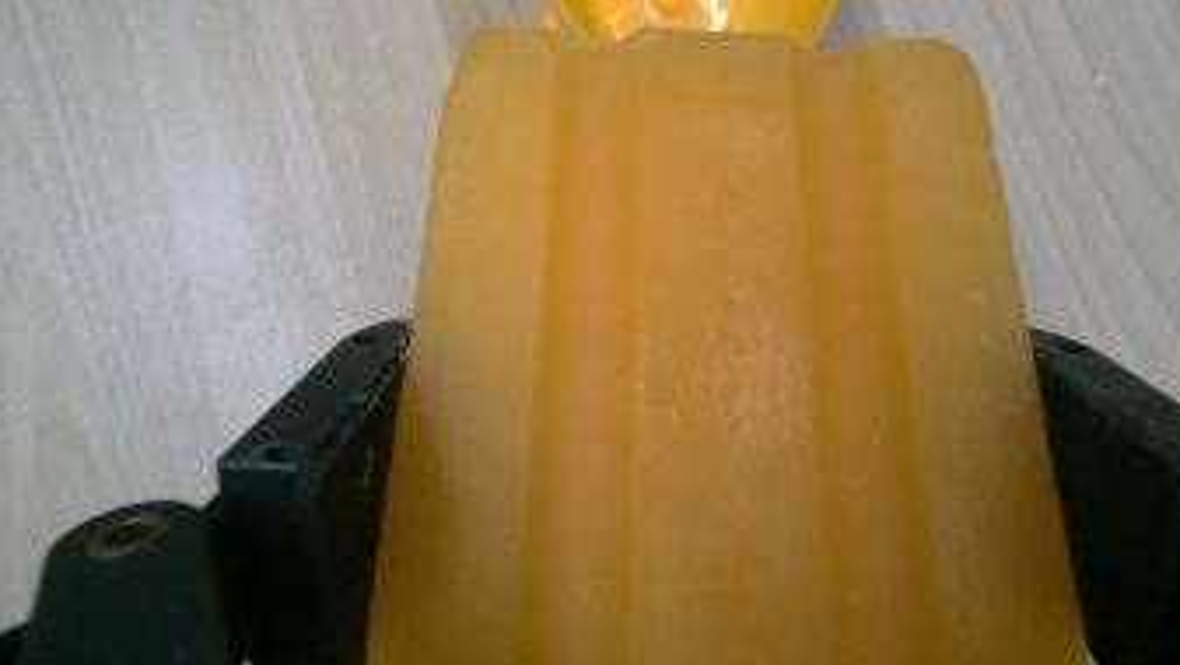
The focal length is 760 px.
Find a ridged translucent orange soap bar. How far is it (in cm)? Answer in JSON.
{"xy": [726, 530], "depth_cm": 7.3}
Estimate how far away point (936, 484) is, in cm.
7.5
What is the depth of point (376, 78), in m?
0.21
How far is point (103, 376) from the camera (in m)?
0.19
